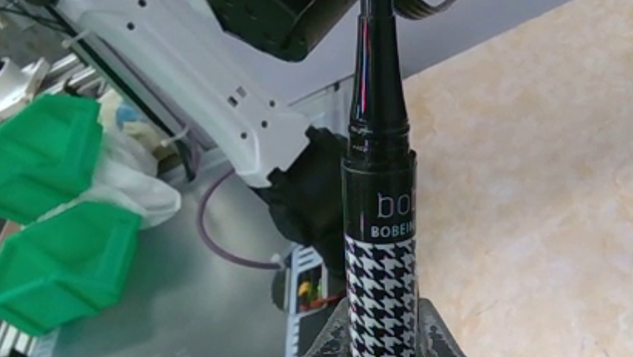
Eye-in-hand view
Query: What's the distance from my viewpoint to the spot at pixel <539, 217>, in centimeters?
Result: Looks like 56.3 cm.
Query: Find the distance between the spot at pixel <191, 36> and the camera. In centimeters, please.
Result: The spot at pixel <191, 36> sits about 51.0 cm away.
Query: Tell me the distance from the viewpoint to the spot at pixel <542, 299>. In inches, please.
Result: Depth: 19.9 in.
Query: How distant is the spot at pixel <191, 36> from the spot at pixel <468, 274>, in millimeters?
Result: Close to 295 mm.
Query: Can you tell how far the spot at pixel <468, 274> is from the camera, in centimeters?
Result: I'd estimate 56.5 cm.
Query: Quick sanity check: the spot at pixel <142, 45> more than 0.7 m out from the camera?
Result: no
